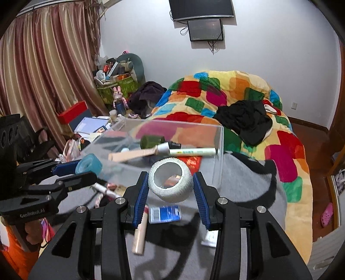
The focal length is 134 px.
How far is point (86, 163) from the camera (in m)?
0.150
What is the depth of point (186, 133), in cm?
30.3
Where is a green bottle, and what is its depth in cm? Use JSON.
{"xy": [152, 141], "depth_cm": 31.0}
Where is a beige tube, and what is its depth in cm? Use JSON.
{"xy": [140, 234], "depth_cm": 15.2}
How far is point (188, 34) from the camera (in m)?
1.221
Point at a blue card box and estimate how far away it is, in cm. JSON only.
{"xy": [165, 214], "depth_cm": 18.5}
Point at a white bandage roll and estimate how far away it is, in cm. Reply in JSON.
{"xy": [172, 193], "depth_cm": 10.0}
